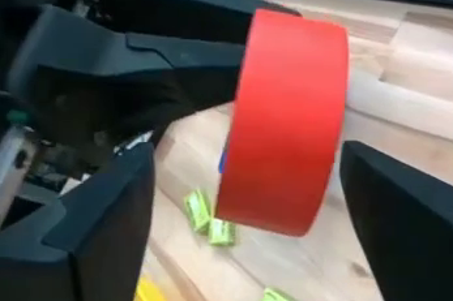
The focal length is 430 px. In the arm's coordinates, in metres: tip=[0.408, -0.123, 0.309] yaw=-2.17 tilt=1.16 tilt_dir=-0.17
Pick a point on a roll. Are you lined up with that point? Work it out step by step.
Roll: pixel (287, 121)
Where the gripper would land if lowered straight down: (258, 166)
Offset right in the image ≈ 0.012 m
Offset up in the image ≈ 0.007 m
Image right, in the arm's axes = (cos(yaw), sin(yaw)) = (cos(-2.17), sin(-2.17)) = (-0.564, -0.826)
Image up, in the arm's axes = (-sin(yaw), cos(yaw)) = (0.826, -0.564)
Move = offset right × image right + offset up × image up = 0.012 × (-0.564, -0.826) + 0.007 × (0.826, -0.564) = (-0.001, -0.014) m
Goal = tip + move = (0.408, -0.123) + (-0.001, -0.014) = (0.407, -0.137) m
Length of the move = √((-0.001)² + (-0.014)²) = 0.014 m
Lined up (within 0.02 m)? 0.014 < 0.02, so yes
